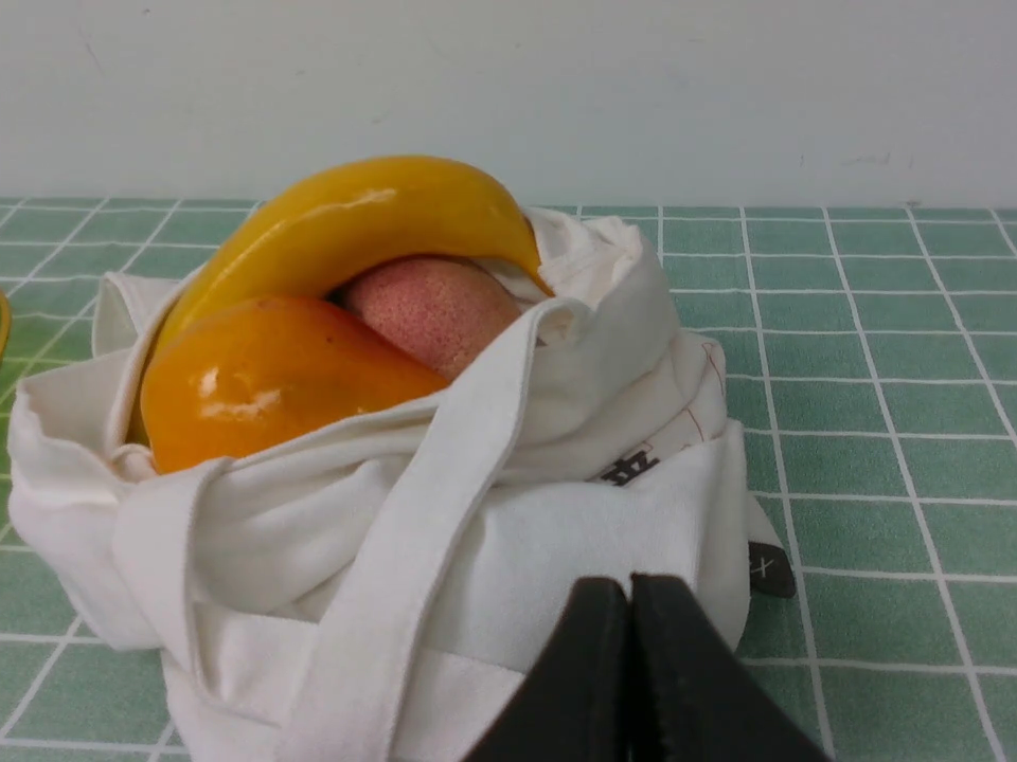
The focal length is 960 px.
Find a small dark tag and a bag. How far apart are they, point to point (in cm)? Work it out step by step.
Small dark tag: at (770, 567), depth ≈ 32.5 cm
Bag: at (323, 530), depth ≈ 25.3 cm
Gap in the image plane ≈ 13.2 cm
Depth gap = 32.5 − 25.3 = 7.2 cm
Distance = √(gap in the image plane² + depth gap²) = √(13.2² + 7.2²) = 15.0 cm
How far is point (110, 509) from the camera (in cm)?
26.7
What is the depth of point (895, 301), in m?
0.494
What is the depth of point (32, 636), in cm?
32.0
